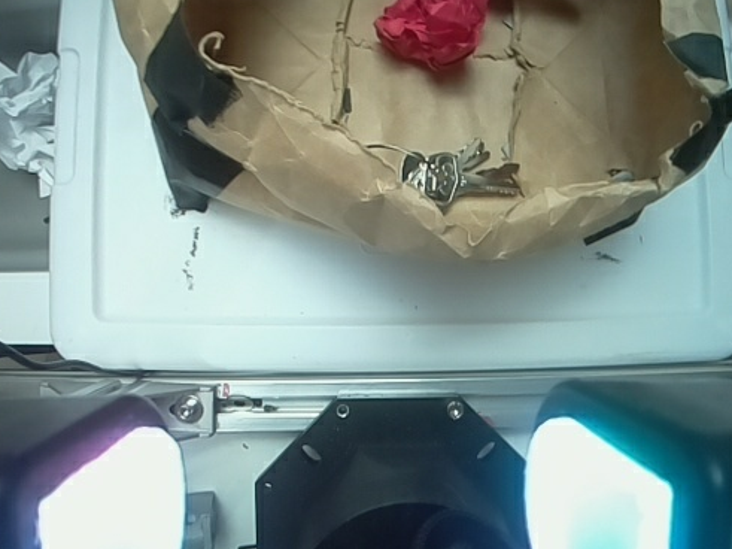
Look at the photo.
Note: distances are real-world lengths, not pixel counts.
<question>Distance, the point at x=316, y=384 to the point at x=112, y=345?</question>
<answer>11.9 cm</answer>
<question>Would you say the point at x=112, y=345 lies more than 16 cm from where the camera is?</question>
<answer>yes</answer>
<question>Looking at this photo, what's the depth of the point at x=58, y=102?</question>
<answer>27.2 cm</answer>
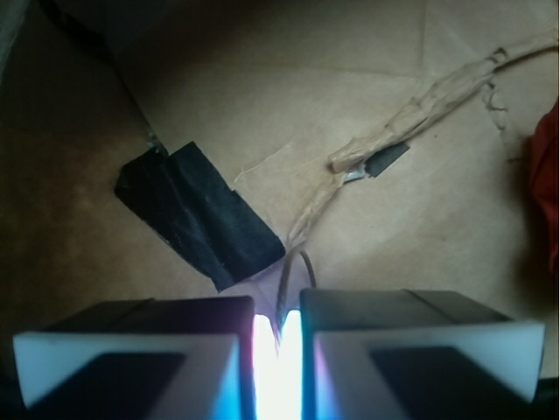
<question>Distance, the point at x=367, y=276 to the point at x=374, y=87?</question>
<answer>5.8 cm</answer>
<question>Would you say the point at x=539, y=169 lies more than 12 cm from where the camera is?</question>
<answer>no</answer>
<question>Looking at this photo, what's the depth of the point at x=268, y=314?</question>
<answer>9.1 cm</answer>
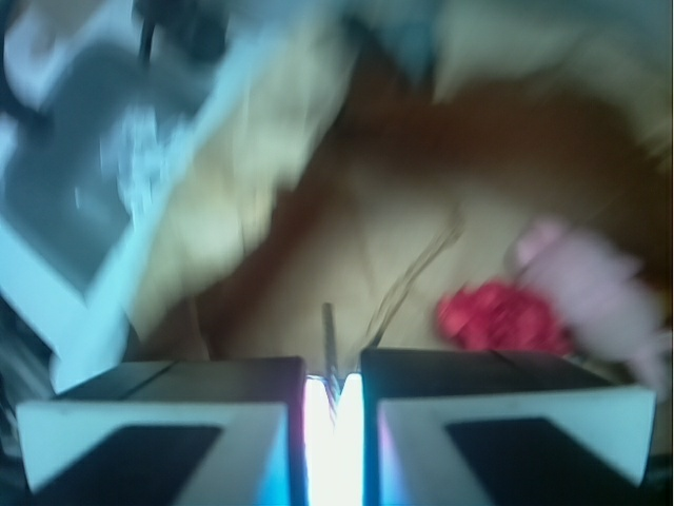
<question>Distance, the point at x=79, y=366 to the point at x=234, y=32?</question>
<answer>26.7 cm</answer>
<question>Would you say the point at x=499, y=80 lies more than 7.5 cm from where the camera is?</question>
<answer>yes</answer>
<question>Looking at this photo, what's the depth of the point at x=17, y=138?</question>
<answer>29.1 cm</answer>
